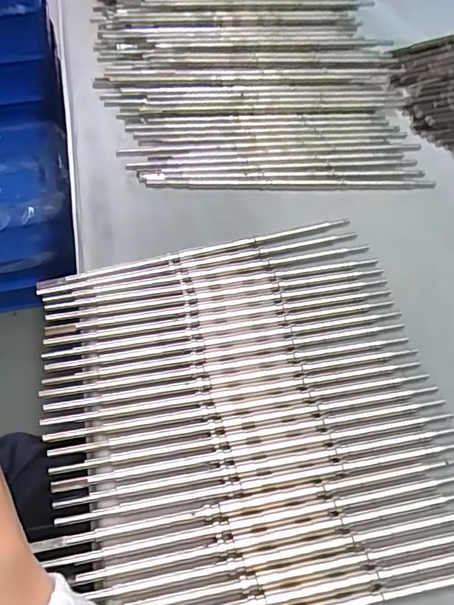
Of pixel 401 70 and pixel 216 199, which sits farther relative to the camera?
pixel 401 70

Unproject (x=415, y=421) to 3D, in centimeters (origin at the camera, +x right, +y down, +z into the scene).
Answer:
(12.5, 8.0, 33.8)

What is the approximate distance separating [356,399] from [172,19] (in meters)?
0.433

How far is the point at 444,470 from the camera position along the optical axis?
323 millimetres

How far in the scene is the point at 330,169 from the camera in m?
0.454

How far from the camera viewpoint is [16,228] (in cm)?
93.3

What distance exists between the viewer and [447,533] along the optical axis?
0.993 ft

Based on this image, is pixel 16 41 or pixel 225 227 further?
pixel 16 41

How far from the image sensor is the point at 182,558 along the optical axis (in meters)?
0.276

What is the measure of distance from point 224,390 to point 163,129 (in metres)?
0.270

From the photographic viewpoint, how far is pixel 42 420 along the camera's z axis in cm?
30.5

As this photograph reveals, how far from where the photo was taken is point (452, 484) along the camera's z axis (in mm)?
319

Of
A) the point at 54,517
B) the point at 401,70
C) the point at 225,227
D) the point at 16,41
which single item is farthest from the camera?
the point at 16,41

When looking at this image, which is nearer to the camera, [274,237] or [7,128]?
[274,237]

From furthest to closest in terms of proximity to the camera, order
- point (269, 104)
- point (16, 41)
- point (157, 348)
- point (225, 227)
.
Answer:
1. point (16, 41)
2. point (269, 104)
3. point (225, 227)
4. point (157, 348)

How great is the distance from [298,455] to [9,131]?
107.4 centimetres

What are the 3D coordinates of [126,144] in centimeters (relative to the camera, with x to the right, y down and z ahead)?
(-9.7, -15.1, 45.8)

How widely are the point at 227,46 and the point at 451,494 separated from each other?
454mm

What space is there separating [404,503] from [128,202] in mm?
307

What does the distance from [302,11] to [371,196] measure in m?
0.245

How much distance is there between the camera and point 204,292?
37.1 centimetres

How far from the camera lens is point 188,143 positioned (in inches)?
17.99

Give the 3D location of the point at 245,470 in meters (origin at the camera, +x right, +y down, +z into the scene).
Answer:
(0.011, 0.105, 0.305)
